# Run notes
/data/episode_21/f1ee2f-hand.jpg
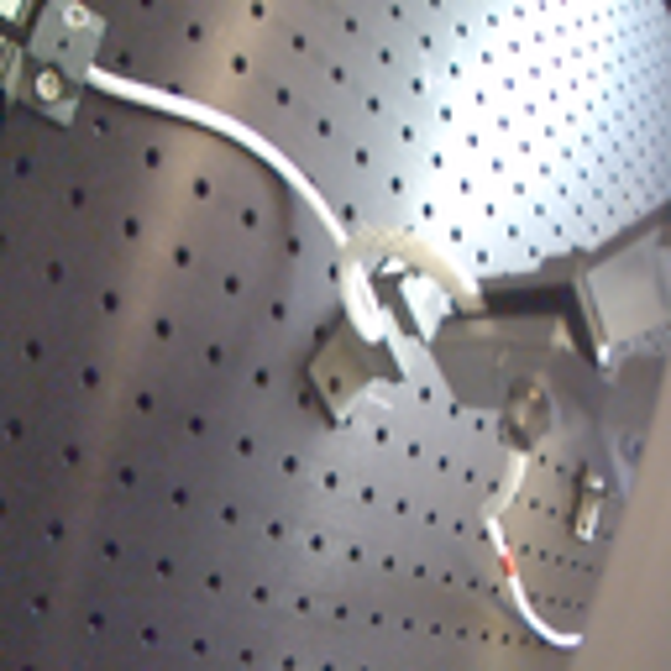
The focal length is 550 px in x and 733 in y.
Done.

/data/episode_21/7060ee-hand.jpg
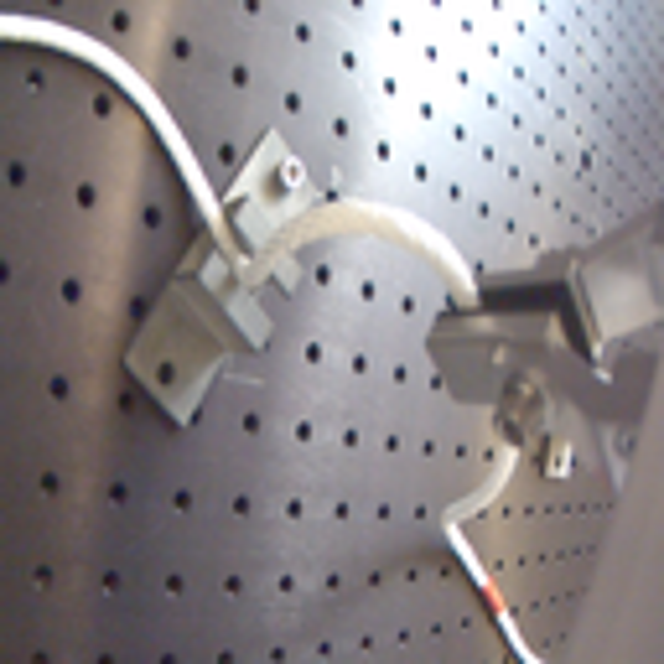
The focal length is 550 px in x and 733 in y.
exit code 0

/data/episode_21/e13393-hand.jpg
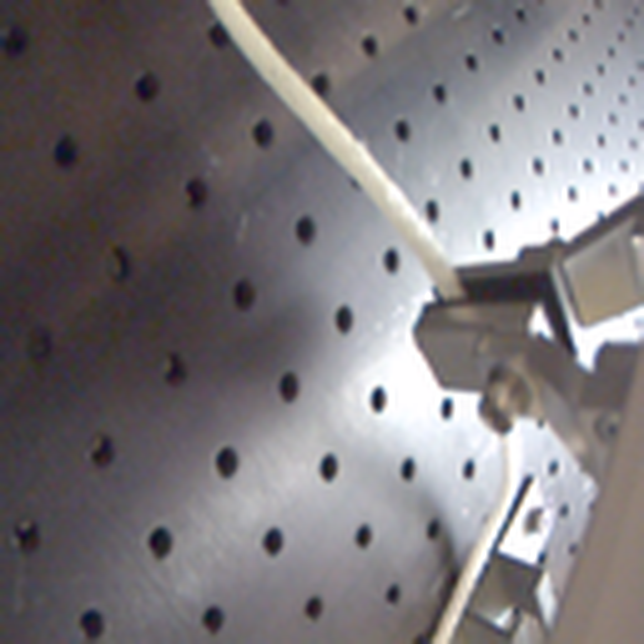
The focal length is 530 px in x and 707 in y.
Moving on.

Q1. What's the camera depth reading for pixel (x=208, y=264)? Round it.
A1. around 14 cm

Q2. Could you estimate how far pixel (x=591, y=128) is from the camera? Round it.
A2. around 27 cm

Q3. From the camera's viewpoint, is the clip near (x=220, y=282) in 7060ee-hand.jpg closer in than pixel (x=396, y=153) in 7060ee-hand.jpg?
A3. yes

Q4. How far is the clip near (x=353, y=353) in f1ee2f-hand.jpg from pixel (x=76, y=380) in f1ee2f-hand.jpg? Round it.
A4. around 13 cm

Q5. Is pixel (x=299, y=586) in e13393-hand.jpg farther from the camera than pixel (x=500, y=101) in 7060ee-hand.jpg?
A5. no

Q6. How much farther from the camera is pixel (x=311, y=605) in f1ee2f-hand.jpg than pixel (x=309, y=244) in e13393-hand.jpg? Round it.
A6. 11 cm

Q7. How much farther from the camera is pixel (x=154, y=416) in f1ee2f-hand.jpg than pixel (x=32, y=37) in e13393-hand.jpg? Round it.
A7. 11 cm

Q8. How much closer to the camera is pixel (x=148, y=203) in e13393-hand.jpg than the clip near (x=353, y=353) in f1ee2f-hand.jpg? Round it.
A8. 15 cm

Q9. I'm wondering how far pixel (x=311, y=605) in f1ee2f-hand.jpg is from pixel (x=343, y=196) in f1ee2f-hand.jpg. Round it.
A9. around 16 cm

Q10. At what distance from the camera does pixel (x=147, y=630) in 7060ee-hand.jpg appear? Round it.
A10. around 18 cm

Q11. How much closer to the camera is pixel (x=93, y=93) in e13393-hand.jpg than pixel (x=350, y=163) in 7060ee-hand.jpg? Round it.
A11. 12 cm

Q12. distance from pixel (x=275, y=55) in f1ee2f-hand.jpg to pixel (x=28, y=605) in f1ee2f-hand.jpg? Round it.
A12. around 22 cm

